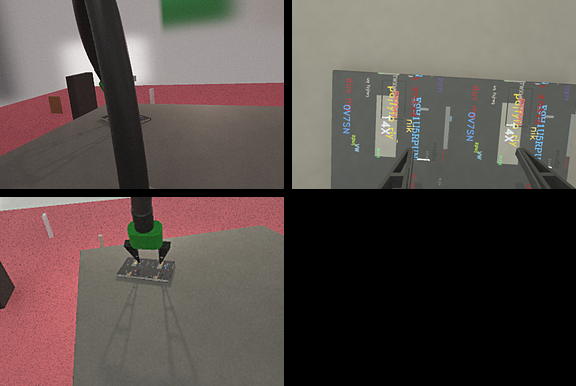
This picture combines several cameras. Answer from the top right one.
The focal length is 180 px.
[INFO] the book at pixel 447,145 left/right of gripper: left
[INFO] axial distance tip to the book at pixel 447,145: 1 centimetre
